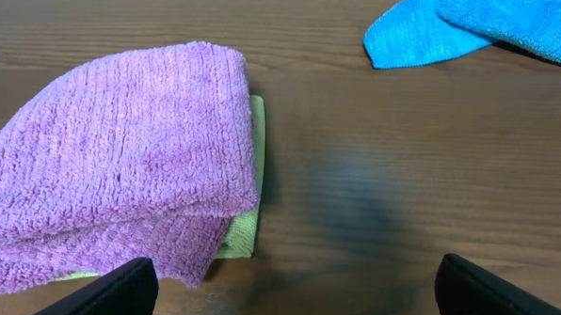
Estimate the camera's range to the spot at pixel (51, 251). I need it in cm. 15.7 centimetres
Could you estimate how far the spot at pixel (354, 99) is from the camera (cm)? 26.7 centimetres
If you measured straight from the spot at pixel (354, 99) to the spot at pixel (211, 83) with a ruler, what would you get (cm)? 13.0 centimetres
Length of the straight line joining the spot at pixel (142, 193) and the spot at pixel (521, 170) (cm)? 25.4 centimetres
